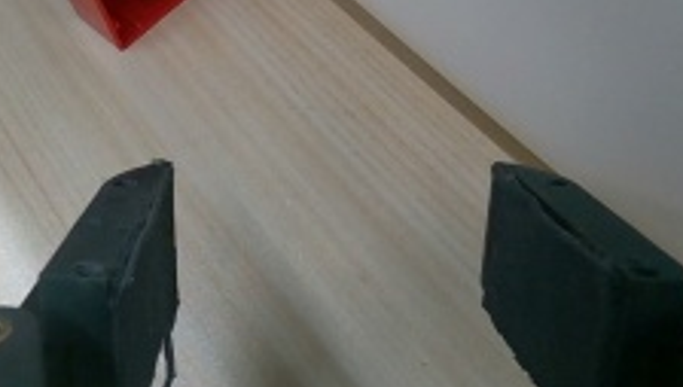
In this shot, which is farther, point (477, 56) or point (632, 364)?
point (477, 56)

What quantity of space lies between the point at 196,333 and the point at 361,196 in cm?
4.4

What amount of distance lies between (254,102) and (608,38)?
0.08 metres

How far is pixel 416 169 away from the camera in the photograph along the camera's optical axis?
0.14 meters

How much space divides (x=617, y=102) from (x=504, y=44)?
0.074ft

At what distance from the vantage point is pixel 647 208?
0.384 feet

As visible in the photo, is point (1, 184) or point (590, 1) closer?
point (590, 1)

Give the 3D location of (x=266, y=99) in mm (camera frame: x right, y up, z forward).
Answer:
(-18, 22, 154)

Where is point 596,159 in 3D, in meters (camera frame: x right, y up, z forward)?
(0.044, 0.006, 0.122)

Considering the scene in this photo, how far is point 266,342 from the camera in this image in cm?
13.0

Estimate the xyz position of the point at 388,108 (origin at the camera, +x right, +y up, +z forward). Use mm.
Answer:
(10, 20, 152)

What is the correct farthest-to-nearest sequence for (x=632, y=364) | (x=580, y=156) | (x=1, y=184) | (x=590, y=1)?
(x=1, y=184), (x=580, y=156), (x=590, y=1), (x=632, y=364)

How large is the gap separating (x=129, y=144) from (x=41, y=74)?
3.4 cm

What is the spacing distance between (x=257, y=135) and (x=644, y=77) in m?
0.08

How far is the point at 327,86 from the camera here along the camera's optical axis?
15.5 cm

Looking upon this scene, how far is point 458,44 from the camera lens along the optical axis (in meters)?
0.13

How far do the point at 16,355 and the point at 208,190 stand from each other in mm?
85

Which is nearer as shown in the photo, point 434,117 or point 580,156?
point 580,156

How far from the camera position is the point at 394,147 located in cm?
14.8

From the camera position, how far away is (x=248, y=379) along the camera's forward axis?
12.7cm

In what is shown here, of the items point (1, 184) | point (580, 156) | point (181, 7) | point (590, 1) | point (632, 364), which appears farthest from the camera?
point (181, 7)

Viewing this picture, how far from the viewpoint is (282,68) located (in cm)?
15.8

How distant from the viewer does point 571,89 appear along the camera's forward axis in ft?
0.37
